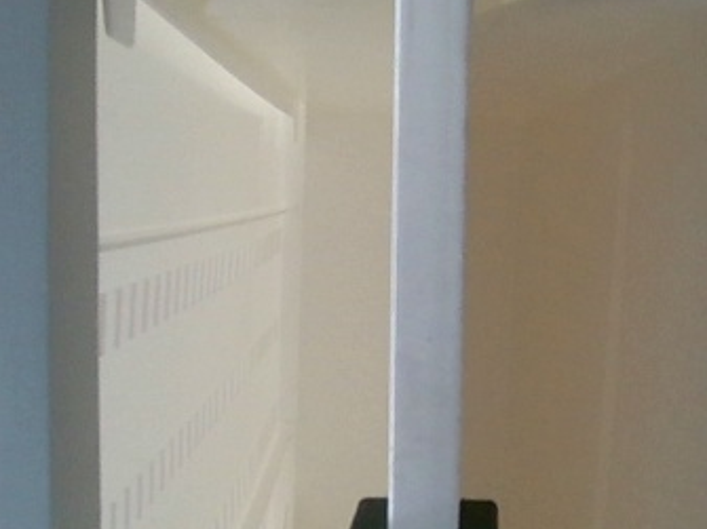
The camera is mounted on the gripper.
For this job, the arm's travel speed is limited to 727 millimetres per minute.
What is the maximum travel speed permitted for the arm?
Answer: The maximum permitted travel speed is 727 millimetres per minute.
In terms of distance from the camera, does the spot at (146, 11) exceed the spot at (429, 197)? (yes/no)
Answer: Yes
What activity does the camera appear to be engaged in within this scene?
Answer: Viewing the inside of a pale enclosure
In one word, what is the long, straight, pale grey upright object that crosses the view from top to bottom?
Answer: Bar
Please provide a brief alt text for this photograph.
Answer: Pale ribbed interior behind a grey bar
